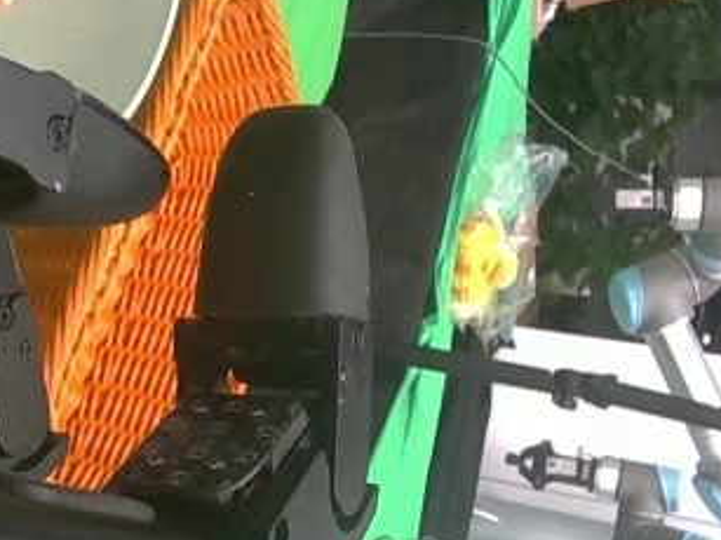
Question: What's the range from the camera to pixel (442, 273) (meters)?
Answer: approx. 1.070 meters

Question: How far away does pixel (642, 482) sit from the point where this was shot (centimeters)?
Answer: approx. 150.4 centimeters

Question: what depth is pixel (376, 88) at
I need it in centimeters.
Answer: approx. 115.1 centimeters

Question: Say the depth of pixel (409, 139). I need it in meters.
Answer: approx. 1.114 meters

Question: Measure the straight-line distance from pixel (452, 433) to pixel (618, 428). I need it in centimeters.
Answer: approx. 84.1 centimeters

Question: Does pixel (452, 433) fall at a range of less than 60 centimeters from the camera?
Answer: no

